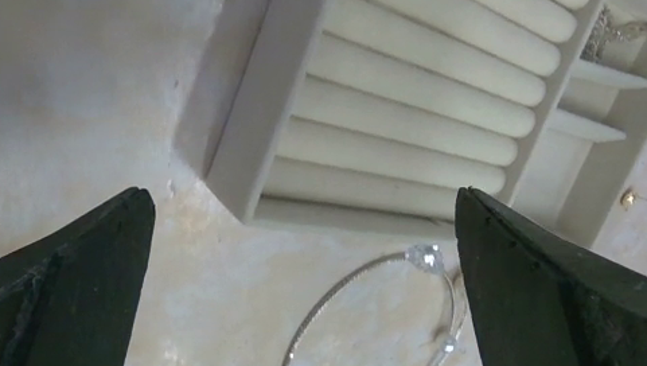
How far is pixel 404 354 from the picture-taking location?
1.061ft

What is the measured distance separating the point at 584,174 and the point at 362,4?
0.201 m

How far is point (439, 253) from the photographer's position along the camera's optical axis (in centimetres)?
30.1

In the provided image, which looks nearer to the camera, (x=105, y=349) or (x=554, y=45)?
(x=105, y=349)

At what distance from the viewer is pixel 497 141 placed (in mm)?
260

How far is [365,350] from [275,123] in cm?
16.5

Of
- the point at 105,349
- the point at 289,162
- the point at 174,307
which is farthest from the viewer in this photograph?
the point at 174,307

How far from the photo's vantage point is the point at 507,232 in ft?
0.381

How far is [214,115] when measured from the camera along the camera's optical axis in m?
0.196

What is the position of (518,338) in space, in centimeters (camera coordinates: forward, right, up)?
(11.1, 3.6, -2.8)

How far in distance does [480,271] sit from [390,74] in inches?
3.86

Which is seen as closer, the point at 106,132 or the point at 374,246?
the point at 106,132

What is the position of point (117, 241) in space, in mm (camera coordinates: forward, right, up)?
(121, -43, -12)

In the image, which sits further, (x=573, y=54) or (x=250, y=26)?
(x=573, y=54)

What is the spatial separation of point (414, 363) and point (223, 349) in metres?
0.130

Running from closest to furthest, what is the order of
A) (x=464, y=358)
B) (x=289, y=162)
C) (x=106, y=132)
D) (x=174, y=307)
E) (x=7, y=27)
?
(x=7, y=27), (x=106, y=132), (x=289, y=162), (x=174, y=307), (x=464, y=358)

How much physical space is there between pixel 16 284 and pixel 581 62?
0.251m

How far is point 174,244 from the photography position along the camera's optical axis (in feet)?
0.690

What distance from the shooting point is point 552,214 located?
33.7cm

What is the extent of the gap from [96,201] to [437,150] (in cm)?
13.5

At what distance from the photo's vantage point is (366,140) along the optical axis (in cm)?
21.7

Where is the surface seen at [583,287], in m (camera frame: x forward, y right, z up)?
(0.088, 0.038, -0.015)

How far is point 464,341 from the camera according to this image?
35.3 cm
